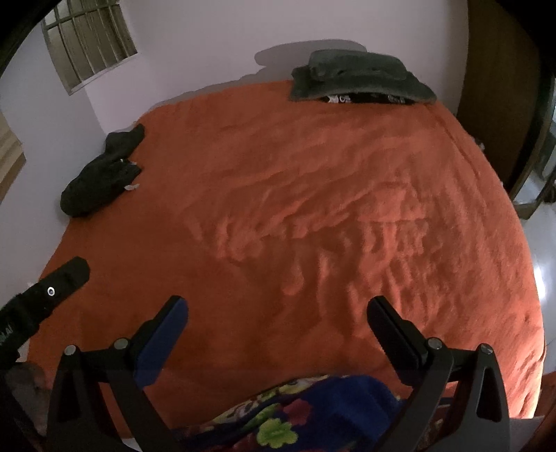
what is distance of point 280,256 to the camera 33.3 centimetres
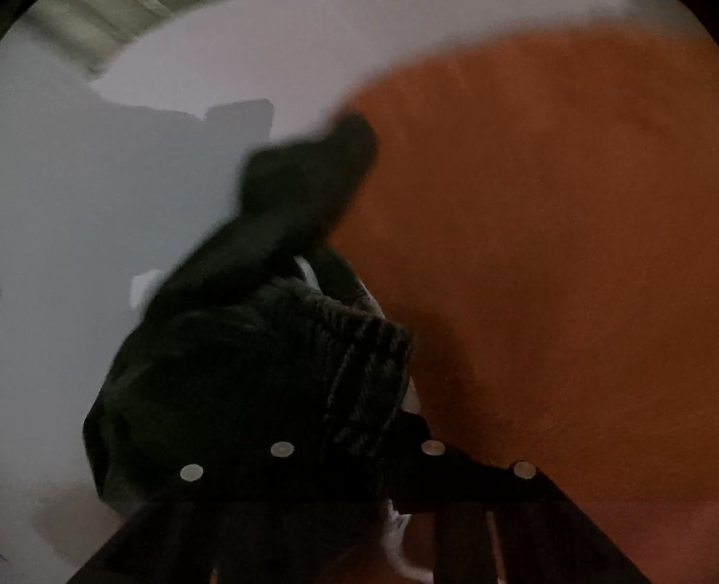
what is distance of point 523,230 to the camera 13.7 centimetres
